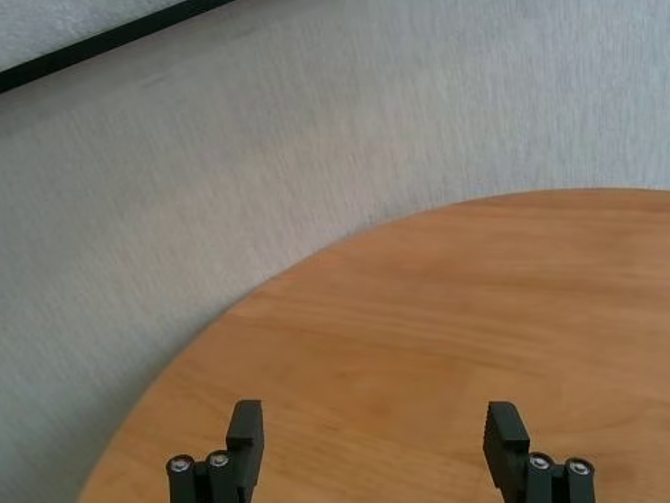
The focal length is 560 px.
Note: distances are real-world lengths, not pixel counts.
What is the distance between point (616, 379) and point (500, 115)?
0.358 metres

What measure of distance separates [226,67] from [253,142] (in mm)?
64

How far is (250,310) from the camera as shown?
0.507 metres

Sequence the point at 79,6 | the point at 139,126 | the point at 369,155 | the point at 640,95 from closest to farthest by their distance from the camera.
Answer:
the point at 79,6 < the point at 139,126 < the point at 369,155 < the point at 640,95

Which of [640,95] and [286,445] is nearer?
[286,445]

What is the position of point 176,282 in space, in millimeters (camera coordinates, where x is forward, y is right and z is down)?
(495, -140, 27)

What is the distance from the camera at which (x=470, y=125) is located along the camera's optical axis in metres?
0.599

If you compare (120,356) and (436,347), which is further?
(120,356)

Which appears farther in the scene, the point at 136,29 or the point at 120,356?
the point at 120,356

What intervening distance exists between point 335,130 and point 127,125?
182 millimetres

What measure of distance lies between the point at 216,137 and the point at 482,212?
252mm

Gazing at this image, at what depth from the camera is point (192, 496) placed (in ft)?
0.437

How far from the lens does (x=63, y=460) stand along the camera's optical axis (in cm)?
50.0

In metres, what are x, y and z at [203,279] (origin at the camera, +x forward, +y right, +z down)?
(0.507, -0.119, 0.025)

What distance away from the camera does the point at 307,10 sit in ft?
1.534

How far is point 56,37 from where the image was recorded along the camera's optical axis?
0.364 m

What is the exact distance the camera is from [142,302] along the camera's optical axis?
48.5 centimetres

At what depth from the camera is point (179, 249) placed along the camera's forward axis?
1.595 feet

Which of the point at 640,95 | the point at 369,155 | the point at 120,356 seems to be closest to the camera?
the point at 120,356

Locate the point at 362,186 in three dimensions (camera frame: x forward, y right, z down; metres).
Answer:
(0.557, 0.027, -0.064)

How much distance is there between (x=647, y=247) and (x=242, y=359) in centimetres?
33.0

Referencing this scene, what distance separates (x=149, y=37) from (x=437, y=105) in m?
0.284

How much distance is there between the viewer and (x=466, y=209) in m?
0.542
